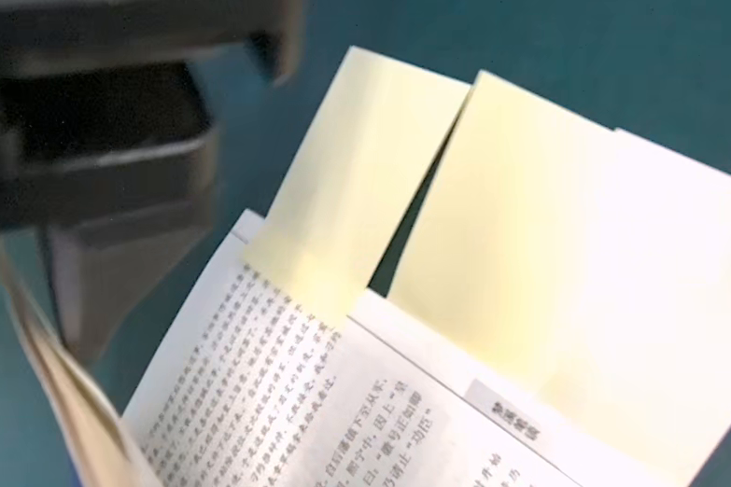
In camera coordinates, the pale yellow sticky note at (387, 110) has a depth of 202 millimetres.
